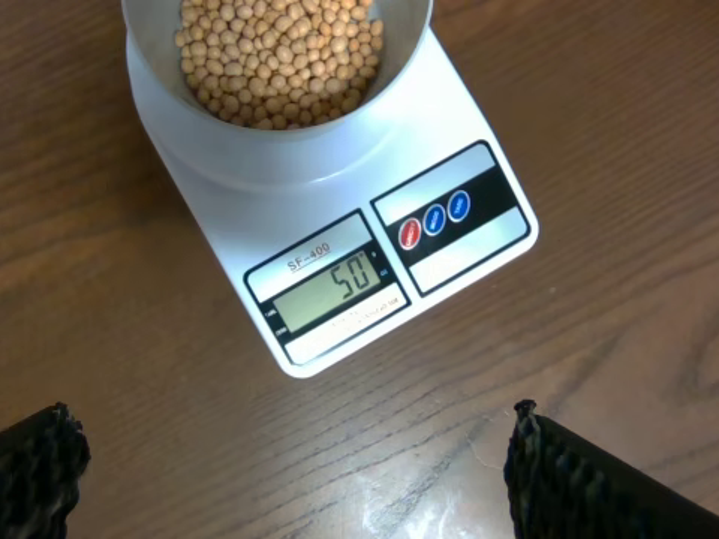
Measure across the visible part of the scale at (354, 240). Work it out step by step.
Real size ≈ 15.1 cm
Opposite edges: (189, 205), (449, 59)
Apparent size = √((449 - 189)² + (205 - 59)²) = 298 px
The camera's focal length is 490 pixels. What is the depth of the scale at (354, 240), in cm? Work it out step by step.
Distance from the camera = focal length · real size / apparent size = 490 · 15.1 / 298 = 24.8 cm
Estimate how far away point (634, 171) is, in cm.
26.8
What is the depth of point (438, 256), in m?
0.247
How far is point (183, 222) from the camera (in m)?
0.263
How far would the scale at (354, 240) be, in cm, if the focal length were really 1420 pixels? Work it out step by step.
Distance from the camera = focal length · real size / apparent size = 1420 · 15.1 / 298 = 72.0 cm
